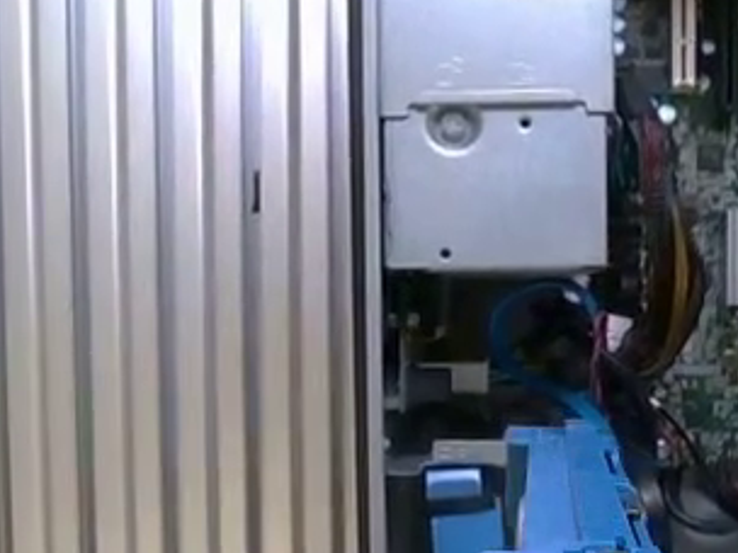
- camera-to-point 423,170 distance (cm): 27.3
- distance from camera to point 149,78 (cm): 46.0
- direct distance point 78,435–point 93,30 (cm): 18.5
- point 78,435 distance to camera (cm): 45.7
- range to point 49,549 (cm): 45.9
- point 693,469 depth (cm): 40.2
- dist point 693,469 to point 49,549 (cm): 29.8
